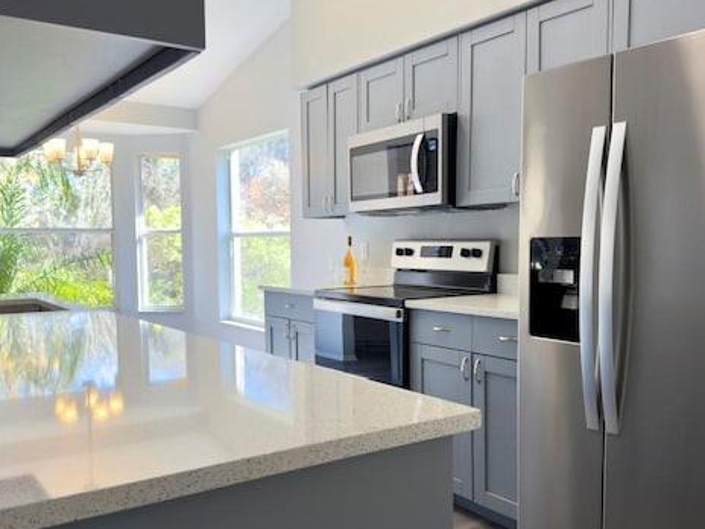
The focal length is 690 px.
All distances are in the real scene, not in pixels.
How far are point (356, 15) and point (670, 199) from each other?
239 centimetres

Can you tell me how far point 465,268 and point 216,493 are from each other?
276 cm

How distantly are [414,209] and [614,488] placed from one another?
1.75 m

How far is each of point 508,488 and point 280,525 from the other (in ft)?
6.50

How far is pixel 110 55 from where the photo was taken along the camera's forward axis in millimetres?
1305

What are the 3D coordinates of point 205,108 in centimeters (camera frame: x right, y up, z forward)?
(-134, 142, 634)

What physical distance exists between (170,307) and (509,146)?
454 cm

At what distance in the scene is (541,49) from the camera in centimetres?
282

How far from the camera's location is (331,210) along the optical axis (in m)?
4.12

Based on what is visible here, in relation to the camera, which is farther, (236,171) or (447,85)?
(236,171)

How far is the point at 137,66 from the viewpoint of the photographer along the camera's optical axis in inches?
54.8

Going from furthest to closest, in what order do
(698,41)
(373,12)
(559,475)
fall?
(373,12), (559,475), (698,41)

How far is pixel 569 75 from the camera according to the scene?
2135 millimetres

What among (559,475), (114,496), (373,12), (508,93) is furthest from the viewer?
(373,12)

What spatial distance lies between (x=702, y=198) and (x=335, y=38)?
8.60ft

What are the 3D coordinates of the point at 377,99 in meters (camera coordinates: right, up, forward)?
(0.13, 0.87, 3.72)

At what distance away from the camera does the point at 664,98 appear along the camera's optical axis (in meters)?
1.89

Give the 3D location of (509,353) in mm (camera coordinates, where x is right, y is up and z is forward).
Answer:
(597, -339, 2627)

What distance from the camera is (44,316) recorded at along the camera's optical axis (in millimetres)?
2388

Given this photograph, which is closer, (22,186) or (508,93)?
(508,93)

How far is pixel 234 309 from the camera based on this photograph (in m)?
6.22

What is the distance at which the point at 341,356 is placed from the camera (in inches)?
135

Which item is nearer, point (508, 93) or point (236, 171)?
point (508, 93)
